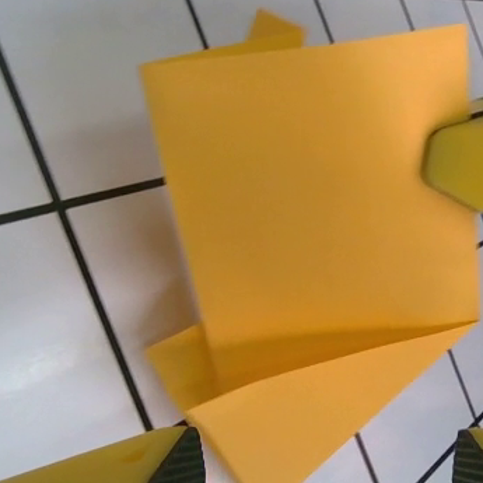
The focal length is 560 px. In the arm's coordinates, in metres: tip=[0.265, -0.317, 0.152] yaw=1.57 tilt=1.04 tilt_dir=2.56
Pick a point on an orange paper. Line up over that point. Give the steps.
Orange paper: pixel (333, 269)
Where the gripper would land: (50, 448)
Error right in the image ≈ 0.034 m
Error up in the image ≈ 0.047 m
Image right, in the arm's axes = (cos(yaw), sin(yaw)) = (cos(1.57), sin(1.57)) = (0.001, 1.000)
Image up, in the arm's axes = (-sin(yaw), cos(yaw)) = (-1.000, 0.001)
Move = error right × image right + error up × image up = 0.034 × (0.001, 1.000) + 0.047 × (-1.000, 0.001) = (-0.047, 0.034) m
New position = tip + move = (0.265, -0.317) + (-0.047, 0.034) = (0.218, -0.283) m
Length of the move = √((-0.047)² + 0.034²) = 0.058 m
Lined up to begin with (within 0.02 m)? 0.058 ≥ 0.02, so no
